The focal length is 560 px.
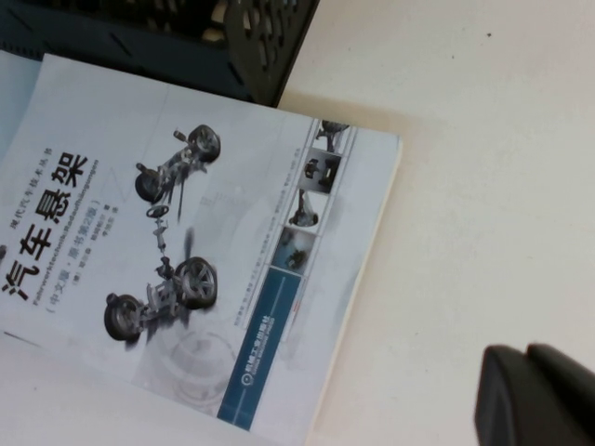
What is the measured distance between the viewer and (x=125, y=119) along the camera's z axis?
15.74 inches

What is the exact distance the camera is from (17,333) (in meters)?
0.388

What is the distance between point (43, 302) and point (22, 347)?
0.128 ft

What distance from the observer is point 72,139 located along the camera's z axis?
41.1 cm

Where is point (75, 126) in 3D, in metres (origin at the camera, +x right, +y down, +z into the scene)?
(-0.159, -0.079, 0.412)

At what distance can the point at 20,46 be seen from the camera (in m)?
0.440

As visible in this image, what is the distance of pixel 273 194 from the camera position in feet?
1.155

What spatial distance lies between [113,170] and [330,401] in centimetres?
21.4

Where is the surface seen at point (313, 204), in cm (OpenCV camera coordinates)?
(1.1, -1.9, 34.4)

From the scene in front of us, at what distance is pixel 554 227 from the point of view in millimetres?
344

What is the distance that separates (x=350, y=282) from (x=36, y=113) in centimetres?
27.2

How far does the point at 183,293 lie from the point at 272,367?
0.075 metres

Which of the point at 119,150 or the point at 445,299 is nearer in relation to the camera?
the point at 445,299

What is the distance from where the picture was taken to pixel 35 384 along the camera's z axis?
15.27 inches

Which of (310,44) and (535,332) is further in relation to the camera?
(310,44)

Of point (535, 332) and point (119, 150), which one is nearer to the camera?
point (535, 332)

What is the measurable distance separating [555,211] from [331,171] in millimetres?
138

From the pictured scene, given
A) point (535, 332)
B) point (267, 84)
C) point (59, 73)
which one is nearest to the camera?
point (535, 332)

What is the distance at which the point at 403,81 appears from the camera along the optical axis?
15.25 inches

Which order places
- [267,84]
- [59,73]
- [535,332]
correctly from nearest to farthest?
[535,332] < [267,84] < [59,73]

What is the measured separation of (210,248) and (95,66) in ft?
0.564

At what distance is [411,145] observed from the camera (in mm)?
375

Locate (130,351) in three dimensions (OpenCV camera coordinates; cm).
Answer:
(-10.4, 7.4, 35.9)
